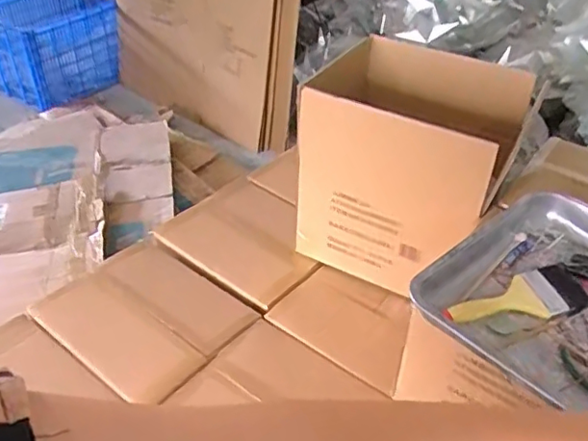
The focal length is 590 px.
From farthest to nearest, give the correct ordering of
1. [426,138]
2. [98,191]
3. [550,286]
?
[98,191], [426,138], [550,286]

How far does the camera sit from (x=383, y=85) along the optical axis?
42.70 inches

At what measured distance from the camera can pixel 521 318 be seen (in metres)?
0.71

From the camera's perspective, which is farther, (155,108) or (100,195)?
(155,108)

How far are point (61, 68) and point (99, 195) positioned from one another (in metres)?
1.06

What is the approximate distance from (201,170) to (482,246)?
1681 mm

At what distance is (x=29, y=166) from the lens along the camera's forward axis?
6.749 feet

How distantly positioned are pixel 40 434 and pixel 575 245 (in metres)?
0.83

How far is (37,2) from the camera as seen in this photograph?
2577 mm

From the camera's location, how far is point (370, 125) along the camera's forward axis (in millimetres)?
870

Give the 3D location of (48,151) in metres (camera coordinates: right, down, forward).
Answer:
(-0.876, -0.246, 2.103)

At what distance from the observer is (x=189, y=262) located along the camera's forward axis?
110.2 cm

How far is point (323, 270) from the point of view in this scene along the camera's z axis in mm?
1099

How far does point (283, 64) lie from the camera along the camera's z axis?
254.2 centimetres

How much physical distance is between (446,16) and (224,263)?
1624 millimetres

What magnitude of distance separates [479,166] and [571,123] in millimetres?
1663

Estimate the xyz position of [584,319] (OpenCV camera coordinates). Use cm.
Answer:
(35.8, 12.1, 71.9)

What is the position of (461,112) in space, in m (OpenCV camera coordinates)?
(0.317, -0.205, 1.110)

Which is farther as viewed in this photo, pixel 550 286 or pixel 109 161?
pixel 109 161

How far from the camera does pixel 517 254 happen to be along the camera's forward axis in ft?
2.64

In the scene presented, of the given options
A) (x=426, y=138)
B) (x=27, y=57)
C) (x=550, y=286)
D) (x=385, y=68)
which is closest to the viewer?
(x=550, y=286)

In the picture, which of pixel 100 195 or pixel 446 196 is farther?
pixel 100 195

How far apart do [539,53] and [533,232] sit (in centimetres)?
186.4
